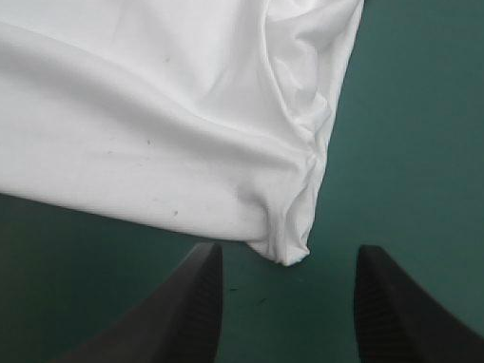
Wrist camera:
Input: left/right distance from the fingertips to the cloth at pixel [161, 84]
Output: 3.3 in left
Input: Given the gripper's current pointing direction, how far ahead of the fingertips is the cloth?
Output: 8.4 in
